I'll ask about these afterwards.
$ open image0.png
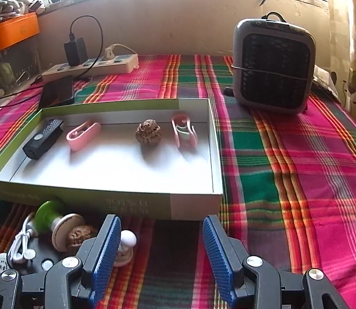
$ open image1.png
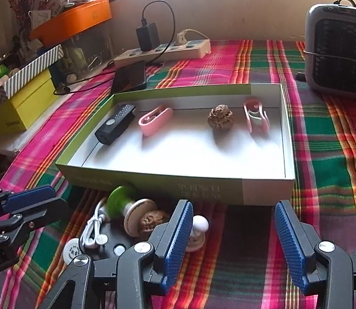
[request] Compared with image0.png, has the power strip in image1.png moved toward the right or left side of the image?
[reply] right
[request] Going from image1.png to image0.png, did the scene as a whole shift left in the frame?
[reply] yes
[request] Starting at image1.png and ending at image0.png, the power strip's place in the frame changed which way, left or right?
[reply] left
